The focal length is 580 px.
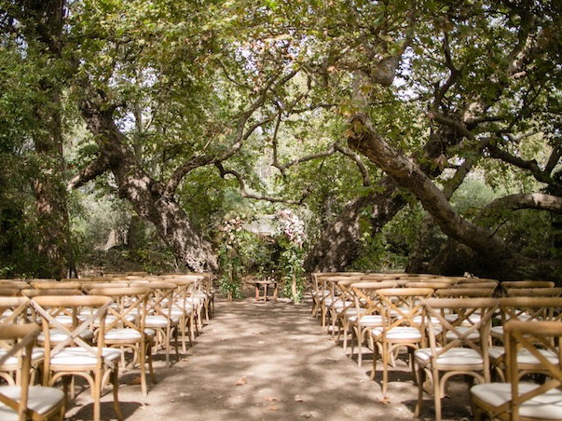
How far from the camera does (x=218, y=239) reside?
15971 millimetres

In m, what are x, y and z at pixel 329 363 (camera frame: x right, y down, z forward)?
(0.57, 1.82, 6.87)

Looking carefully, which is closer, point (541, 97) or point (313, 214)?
point (541, 97)

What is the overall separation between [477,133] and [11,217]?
9839mm

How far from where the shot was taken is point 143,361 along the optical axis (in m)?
5.21

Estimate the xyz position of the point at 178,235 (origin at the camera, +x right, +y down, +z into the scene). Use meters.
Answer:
(-2.70, 0.65, 15.09)

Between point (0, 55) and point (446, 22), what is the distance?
8074 millimetres

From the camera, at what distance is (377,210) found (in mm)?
14398

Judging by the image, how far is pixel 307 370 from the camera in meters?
6.50

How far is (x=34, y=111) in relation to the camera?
11.7m

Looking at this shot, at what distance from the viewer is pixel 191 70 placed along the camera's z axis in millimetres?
12511

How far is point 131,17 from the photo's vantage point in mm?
11440

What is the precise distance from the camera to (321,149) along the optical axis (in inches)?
858

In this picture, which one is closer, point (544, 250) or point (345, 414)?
point (345, 414)

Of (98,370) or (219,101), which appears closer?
(98,370)

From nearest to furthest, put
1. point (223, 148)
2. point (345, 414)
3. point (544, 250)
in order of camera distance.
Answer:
point (345, 414) → point (544, 250) → point (223, 148)

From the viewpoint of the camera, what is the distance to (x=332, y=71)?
876cm

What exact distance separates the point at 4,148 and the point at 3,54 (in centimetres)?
176

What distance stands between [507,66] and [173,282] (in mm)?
7424

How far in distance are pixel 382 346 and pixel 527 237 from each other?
9722 mm

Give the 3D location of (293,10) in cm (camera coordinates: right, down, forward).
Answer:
(21, -345, 991)

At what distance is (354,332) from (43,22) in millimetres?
10504

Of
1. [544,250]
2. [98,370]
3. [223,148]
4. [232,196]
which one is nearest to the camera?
[98,370]
